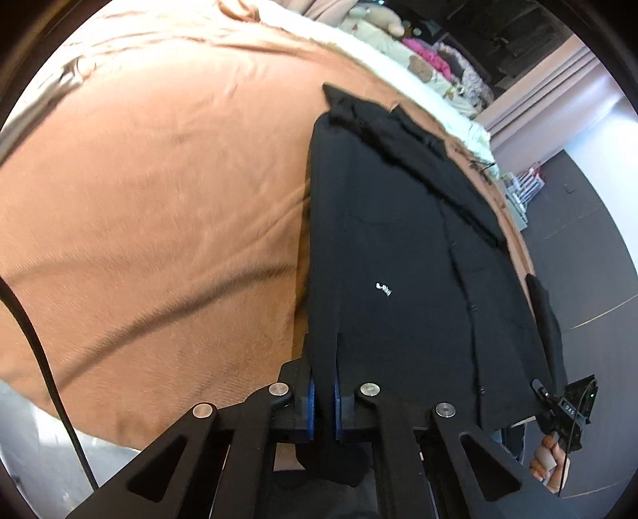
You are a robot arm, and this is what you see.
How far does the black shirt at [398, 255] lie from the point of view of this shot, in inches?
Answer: 9.5 inches
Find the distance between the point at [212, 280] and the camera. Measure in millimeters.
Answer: 144 millimeters
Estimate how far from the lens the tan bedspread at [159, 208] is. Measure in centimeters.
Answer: 14.2 centimeters
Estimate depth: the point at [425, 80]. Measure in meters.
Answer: 1.077 meters
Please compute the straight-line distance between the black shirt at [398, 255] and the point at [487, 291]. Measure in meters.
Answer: 0.190 meters
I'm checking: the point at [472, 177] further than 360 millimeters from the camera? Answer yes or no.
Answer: Yes
